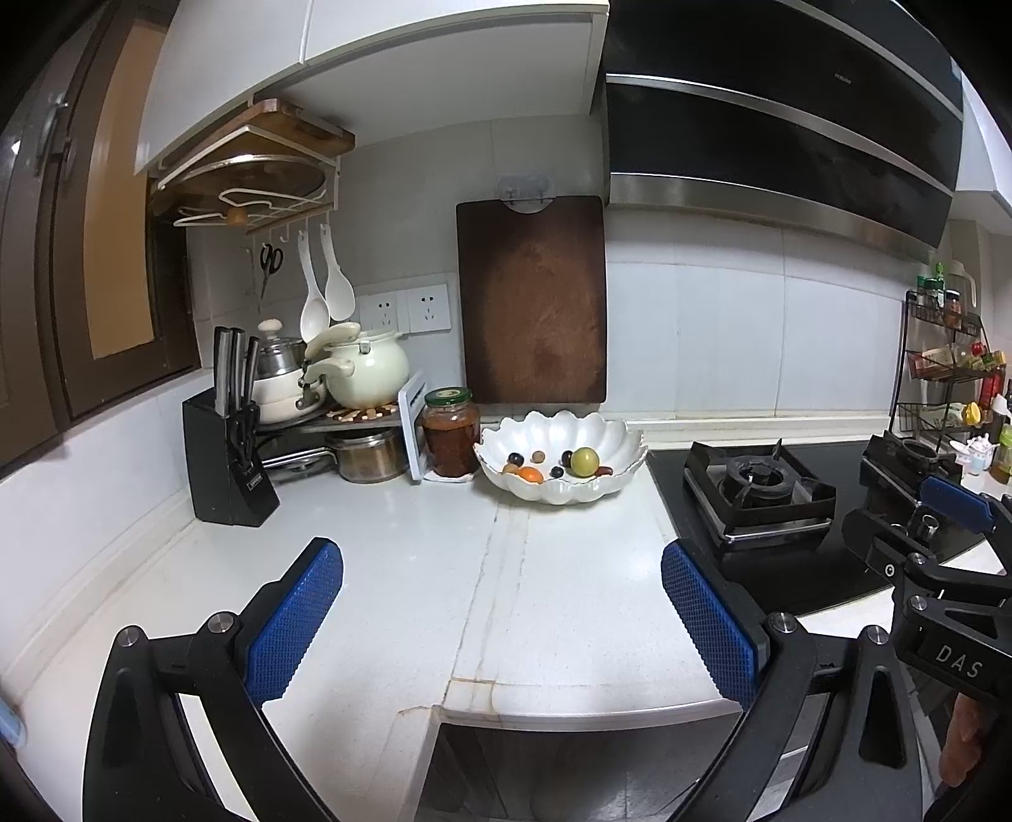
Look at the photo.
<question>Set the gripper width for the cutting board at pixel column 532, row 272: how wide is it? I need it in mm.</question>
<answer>Approximately 263 mm</answer>
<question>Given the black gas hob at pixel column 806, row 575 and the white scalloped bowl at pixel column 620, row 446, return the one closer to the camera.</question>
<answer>The black gas hob</answer>
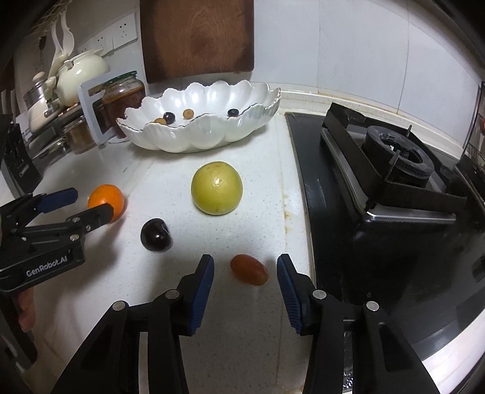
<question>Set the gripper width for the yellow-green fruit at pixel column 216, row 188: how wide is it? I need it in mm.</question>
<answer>Approximately 46 mm</answer>
